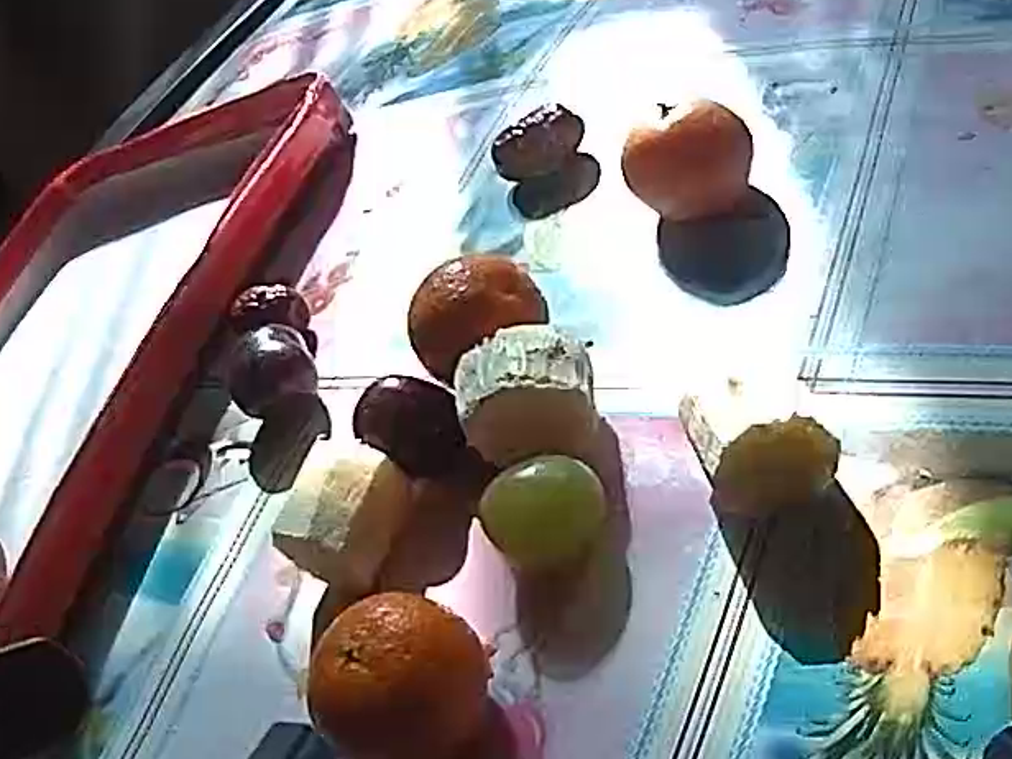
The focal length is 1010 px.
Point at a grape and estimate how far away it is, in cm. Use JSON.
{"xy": [542, 510], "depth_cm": 20.5}
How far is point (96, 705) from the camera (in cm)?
24.2
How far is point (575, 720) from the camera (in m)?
0.19
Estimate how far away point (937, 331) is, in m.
0.22
